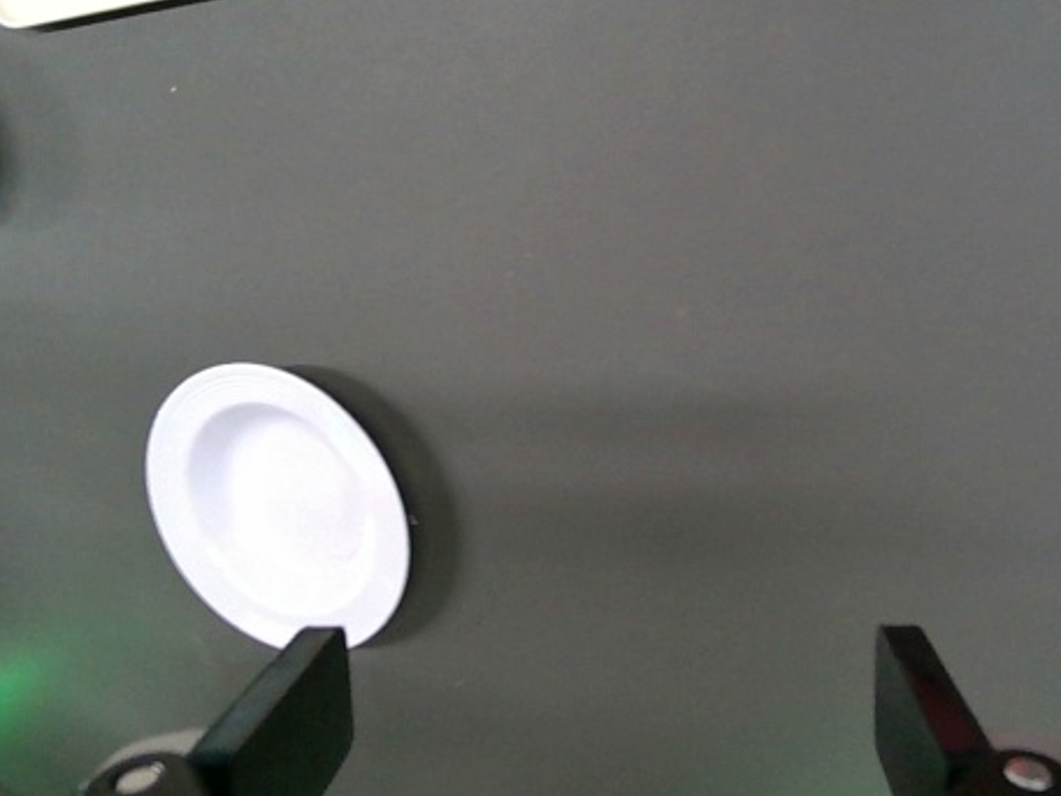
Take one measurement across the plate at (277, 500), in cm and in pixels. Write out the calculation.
Real size ≈ 22.3 cm
Edge pixels: (167, 398), (389, 620)
Size in the image = √((389 - 167)² + (620 - 398)²) = 314 px
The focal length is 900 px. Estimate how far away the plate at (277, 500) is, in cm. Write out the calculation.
Distance from the camera = focal length · real size / size in the image = 900 · 22.3 / 314 = 63.9 cm
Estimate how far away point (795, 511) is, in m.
0.541
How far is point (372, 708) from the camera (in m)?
0.693
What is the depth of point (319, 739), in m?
0.139
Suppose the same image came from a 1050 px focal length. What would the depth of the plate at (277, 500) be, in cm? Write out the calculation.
Distance from the camera = focal length · real size / size in the image = 1050 · 22.3 / 314 = 74.6 cm
